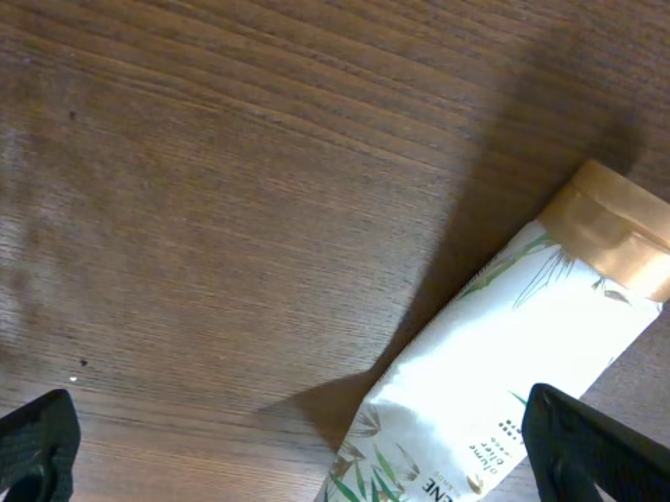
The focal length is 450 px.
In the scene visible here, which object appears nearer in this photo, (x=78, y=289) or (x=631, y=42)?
(x=631, y=42)

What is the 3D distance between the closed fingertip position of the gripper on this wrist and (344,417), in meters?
0.142

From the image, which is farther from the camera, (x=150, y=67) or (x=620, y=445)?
(x=150, y=67)

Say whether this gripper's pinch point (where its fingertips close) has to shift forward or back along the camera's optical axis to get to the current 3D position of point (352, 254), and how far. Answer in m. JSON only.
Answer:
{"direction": "forward", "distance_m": 0.091}

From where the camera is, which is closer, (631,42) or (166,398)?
(631,42)

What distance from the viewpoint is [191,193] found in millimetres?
168

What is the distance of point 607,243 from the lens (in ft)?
0.475

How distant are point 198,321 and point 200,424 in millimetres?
63

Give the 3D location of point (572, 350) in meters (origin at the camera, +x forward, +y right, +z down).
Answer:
(0.160, 0.081, 0.034)

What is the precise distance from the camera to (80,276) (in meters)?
0.180

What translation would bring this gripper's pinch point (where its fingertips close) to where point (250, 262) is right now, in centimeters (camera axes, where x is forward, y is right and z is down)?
(8.9, -2.7, -2.9)

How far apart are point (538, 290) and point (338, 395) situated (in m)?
0.107

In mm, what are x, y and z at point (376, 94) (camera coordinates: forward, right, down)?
(159, 14, -55)

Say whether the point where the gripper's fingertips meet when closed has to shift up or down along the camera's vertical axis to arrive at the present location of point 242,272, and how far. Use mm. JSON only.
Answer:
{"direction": "up", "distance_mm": 25}

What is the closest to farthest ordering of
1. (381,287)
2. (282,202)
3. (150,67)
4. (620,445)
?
(620,445) → (150,67) → (282,202) → (381,287)

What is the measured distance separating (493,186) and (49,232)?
0.570ft

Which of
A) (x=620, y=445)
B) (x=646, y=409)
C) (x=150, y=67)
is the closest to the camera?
(x=620, y=445)

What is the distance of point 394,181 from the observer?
0.174m

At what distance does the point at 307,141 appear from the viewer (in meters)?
0.164

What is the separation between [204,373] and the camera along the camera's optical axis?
0.207m

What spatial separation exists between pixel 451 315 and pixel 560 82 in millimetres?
94

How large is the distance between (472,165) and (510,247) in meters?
0.034

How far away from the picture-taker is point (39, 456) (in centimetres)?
7.8

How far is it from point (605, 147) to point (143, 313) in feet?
0.641

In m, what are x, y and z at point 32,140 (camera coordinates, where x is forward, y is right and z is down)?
(0.154, -0.108, -0.040)

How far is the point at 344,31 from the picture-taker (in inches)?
5.86

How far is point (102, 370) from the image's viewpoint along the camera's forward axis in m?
0.202
